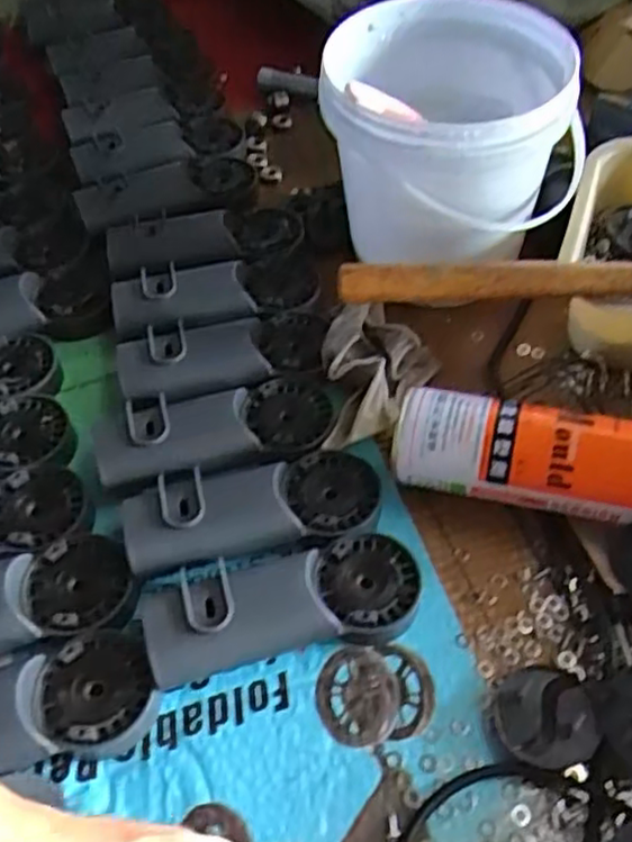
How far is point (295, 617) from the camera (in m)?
0.43
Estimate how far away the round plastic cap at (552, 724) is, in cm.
42.8
